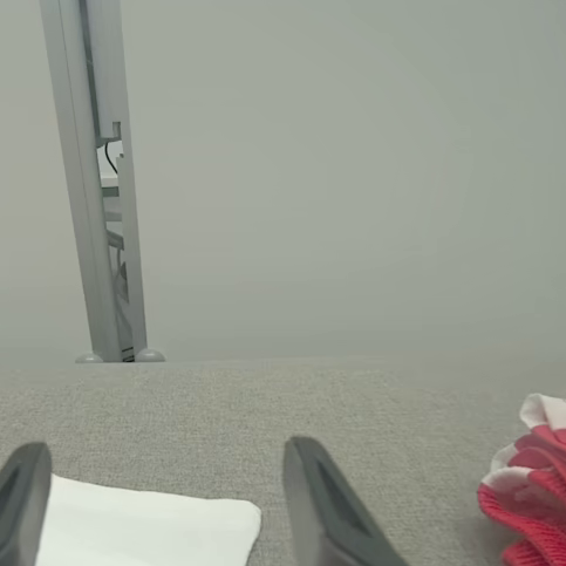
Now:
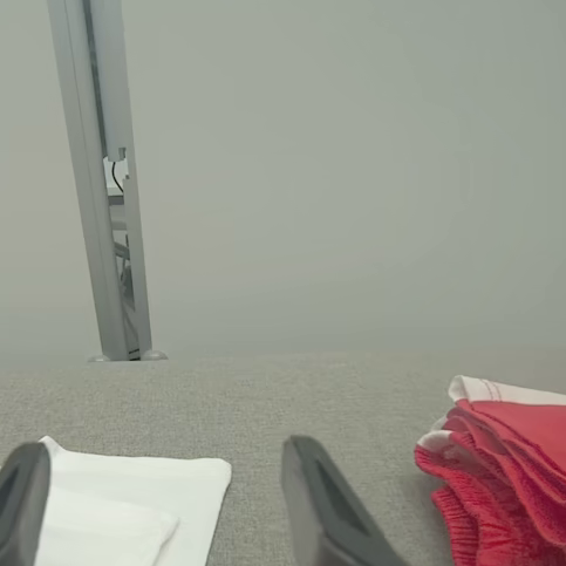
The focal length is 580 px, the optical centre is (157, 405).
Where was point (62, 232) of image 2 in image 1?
[49, 217]
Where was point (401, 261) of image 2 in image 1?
[425, 255]
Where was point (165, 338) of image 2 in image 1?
[161, 335]
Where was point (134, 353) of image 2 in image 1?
[127, 351]
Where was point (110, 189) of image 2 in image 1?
[104, 180]
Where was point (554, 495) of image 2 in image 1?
out of view
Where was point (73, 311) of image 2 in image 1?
[61, 304]
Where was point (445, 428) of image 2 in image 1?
[519, 462]
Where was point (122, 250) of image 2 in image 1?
[117, 239]
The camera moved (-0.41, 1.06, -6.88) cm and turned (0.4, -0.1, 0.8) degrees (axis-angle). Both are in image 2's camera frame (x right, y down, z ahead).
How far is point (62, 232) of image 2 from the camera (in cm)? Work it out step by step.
In image 1: (49, 217)
Lens distortion: small
With the camera's turn undone = (49, 217) rotated by (-0.4, 0.1, -0.8) degrees = (48, 223)
Shift in x = 48 - 62 = -14 px
Pixels from centre = 48 - 157 = -109 px
Depth = (focal length · move right - pixels from centre · move ahead) / shift = (580 · (-0.41) - (-109) · (-6.88)) / (-14) = (-237.8 - 749.92) / (-14) = -987.72 / (-14) = 70.6 cm
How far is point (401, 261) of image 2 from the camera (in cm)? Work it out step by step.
In image 1: (425, 255)
Lens distortion: small
With the camera's turn undone = (425, 255) rotated by (-0.4, 0.1, -0.8) degrees = (424, 255)
Shift in x = 424 - 401 = 23 px
Pixels from centre = 424 - 157 = 267 px
Depth = (focal length · move right - pixels from centre · move ahead) / shift = (580 · (-0.41) - 267 · (-6.88)) / 23 = (-237.8 - (-1836.96)) / 23 = 1599.16 / 23 = 69.5 cm
